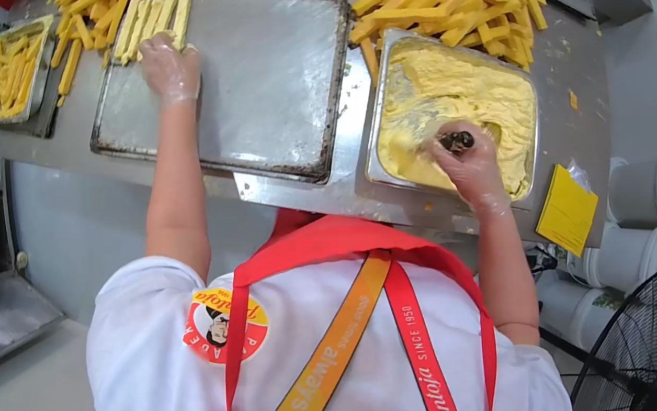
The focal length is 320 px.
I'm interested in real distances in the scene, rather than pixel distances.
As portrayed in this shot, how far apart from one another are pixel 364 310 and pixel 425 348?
5.9 cm

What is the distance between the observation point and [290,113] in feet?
1.696

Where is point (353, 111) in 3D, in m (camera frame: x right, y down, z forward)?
(0.045, -0.164, 0.551)

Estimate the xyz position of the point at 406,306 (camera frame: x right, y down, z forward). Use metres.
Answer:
(0.066, 0.085, 0.255)

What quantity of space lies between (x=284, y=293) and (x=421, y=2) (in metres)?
0.513

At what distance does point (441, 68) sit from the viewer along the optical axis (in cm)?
50.4

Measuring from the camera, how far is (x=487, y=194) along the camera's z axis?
36.8cm

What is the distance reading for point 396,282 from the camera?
279 mm

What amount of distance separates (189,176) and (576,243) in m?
0.796

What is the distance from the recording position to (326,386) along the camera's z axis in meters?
0.182

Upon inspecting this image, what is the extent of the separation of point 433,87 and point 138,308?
0.542 metres

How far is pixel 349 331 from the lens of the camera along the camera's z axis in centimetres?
22.6

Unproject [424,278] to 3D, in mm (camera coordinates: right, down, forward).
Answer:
(91, 69, 289)

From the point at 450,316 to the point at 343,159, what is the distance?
1.172 ft

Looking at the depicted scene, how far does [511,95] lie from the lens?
0.501 m

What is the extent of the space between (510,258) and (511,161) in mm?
220

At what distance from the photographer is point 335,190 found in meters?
0.561

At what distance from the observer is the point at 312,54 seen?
0.517m
